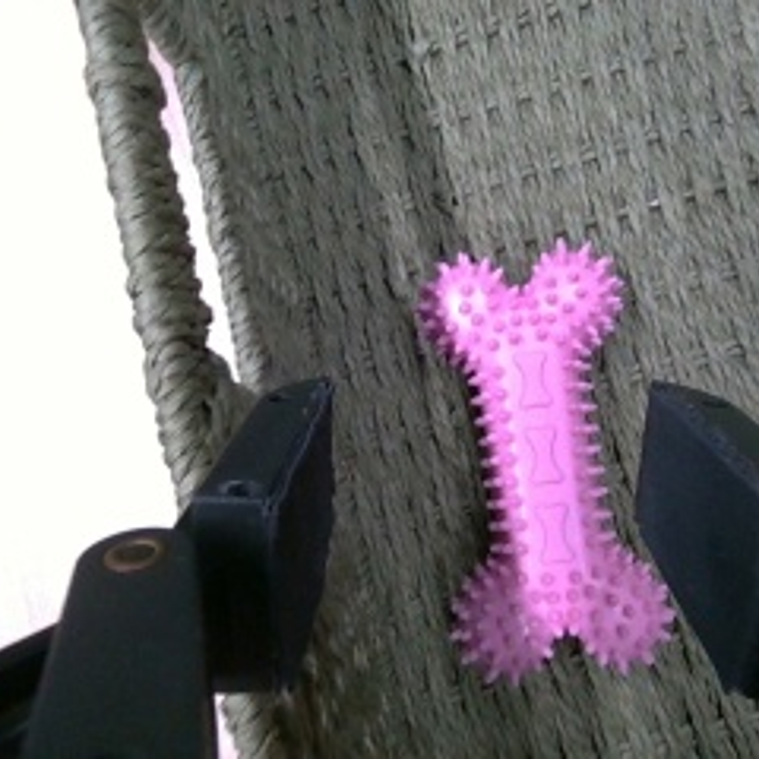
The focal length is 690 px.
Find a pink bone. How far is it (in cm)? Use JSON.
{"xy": [542, 466], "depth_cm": 18.0}
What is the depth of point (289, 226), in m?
0.226
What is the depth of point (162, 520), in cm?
22.4
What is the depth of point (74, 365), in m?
0.233
